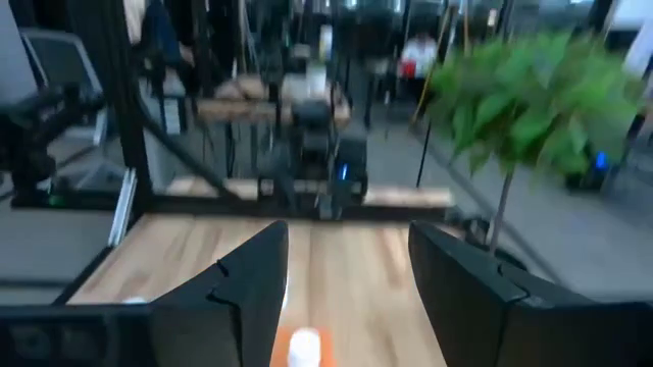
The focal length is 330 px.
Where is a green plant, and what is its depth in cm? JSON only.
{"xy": [538, 95], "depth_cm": 33.1}
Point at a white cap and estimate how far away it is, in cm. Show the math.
Position in the image: (304, 352)
Edges: (290, 347), (320, 347)
Apparent size = 320 - 290 = 30 px
Actual size ≈ 3.6 cm
Depth = focal length · actual size / apparent size = 330 · 3.6 / 30 = 39.6 cm
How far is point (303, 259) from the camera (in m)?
0.645
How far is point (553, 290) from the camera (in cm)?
6.2
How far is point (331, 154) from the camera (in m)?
0.558
